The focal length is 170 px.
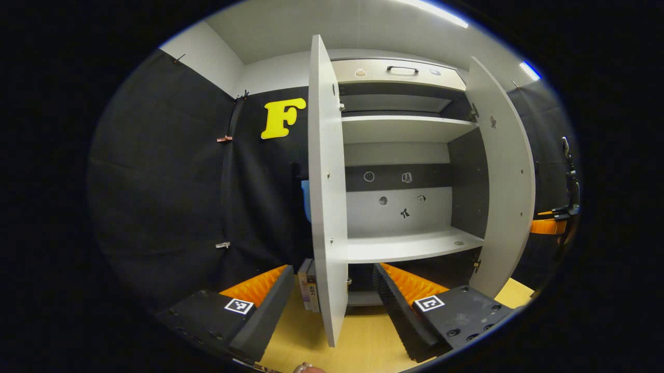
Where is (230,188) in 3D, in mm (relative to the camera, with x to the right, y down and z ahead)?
(-598, 0, 856)

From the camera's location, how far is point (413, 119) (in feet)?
1.388

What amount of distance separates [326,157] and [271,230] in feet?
2.794

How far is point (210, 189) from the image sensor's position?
0.746 meters

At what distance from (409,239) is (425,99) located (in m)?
0.643

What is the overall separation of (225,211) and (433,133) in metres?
1.143

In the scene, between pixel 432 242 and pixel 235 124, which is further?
pixel 235 124

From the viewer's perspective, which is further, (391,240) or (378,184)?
(378,184)

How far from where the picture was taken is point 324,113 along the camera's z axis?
0.213 metres

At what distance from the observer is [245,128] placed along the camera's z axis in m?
0.908

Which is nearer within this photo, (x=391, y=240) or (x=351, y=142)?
(x=391, y=240)

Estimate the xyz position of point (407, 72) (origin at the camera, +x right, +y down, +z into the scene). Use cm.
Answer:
(26.8, -46.6, 40.1)

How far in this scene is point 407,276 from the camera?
10.7 cm

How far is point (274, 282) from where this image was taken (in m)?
0.106

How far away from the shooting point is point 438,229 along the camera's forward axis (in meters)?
0.616

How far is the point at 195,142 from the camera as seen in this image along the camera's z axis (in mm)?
611

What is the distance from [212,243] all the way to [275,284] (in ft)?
2.962
